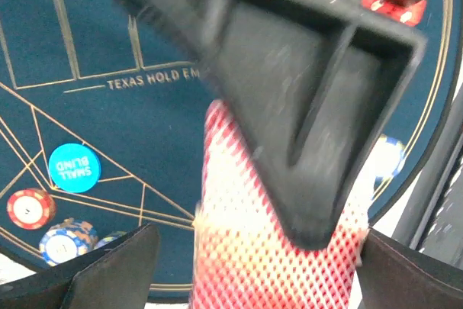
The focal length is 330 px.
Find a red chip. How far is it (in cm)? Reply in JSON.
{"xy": [31, 203], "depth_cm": 32.4}
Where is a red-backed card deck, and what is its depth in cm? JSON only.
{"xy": [269, 300], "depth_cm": 12.4}
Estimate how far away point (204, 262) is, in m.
0.121
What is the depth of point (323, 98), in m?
0.105
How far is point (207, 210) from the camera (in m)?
0.118
